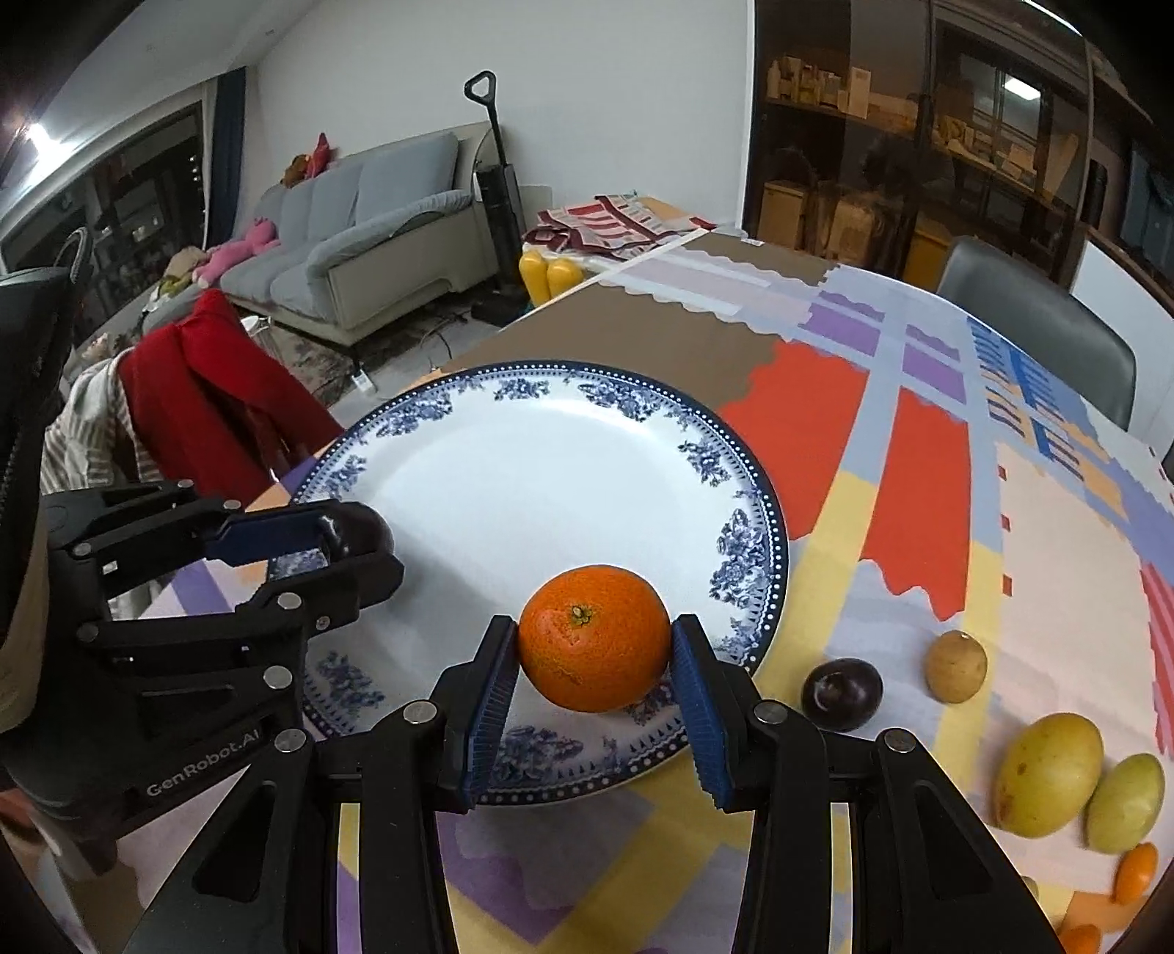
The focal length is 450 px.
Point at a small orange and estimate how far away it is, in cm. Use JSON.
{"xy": [593, 630], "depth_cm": 10.3}
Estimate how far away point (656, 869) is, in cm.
10.3
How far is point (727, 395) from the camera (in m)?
0.249
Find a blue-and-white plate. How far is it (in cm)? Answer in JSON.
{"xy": [503, 478], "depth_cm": 20.3}
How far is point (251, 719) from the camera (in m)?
0.066
